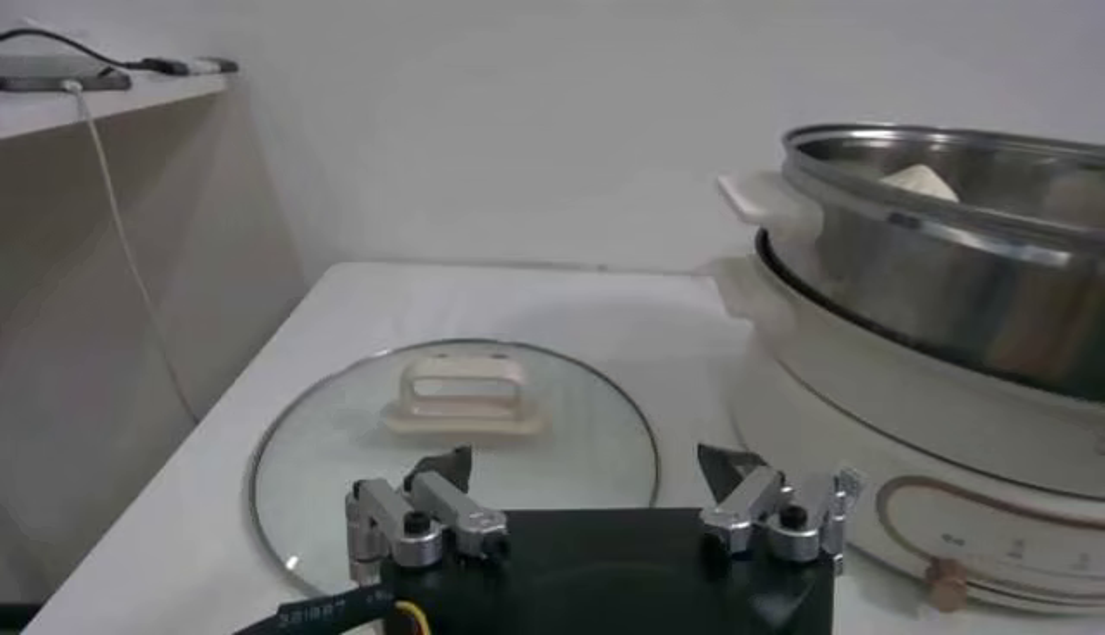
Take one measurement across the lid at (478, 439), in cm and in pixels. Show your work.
Physical span ≈ 28.4 cm
Endpoints: (250, 503), (629, 397)
Apparent span = sqrt((629 - 250)^2 + (503 - 397)^2) = 394 px
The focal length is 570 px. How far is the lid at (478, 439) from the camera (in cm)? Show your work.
Depth = focal length * physical span / apparent span = 570 * 28.4 / 394 = 41.1 cm
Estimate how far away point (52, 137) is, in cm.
62.6
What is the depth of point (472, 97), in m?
0.623
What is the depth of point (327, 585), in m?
0.311
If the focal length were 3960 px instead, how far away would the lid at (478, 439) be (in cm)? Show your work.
Depth = focal length * physical span / apparent span = 3960 * 28.4 / 394 = 285.4 cm
